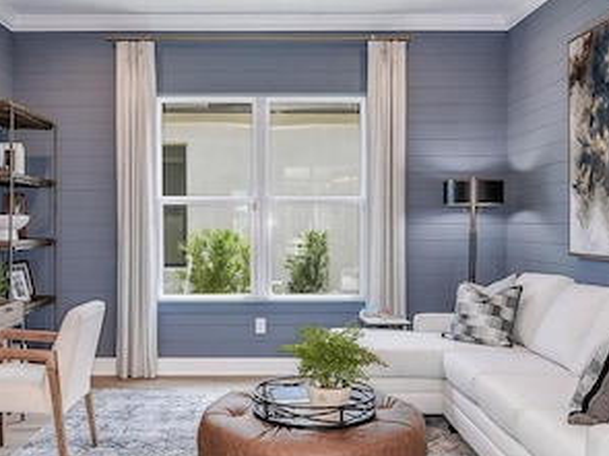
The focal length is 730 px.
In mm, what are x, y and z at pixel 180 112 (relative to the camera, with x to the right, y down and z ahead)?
(-1057, -975, 6214)

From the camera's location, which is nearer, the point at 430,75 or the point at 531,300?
the point at 531,300

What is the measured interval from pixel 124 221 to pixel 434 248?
2.56 metres

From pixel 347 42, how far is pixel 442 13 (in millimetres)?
779

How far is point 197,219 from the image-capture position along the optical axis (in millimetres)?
6200

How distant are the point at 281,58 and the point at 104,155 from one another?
1671 millimetres

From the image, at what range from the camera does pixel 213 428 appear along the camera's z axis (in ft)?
9.63

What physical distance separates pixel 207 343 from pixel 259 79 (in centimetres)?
224

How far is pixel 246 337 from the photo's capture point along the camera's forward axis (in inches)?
241

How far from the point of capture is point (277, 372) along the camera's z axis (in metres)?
6.04

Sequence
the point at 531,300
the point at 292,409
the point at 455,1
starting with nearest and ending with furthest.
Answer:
the point at 292,409, the point at 531,300, the point at 455,1

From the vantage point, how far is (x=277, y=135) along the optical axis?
20.5 ft

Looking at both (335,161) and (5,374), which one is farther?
(335,161)

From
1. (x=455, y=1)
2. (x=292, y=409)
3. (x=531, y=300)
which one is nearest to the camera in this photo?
(x=292, y=409)

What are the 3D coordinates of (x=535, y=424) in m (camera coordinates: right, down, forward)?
(0.93, 0.79, 2.96)

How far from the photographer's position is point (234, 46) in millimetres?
6096

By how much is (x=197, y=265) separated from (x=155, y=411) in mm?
1659

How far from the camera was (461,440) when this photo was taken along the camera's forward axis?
4241 millimetres

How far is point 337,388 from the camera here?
307 centimetres

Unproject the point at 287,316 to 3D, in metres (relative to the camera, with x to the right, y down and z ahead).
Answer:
(-0.14, 0.75, 6.12)

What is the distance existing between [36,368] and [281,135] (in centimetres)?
314

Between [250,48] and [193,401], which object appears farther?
[250,48]

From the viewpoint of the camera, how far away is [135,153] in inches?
233
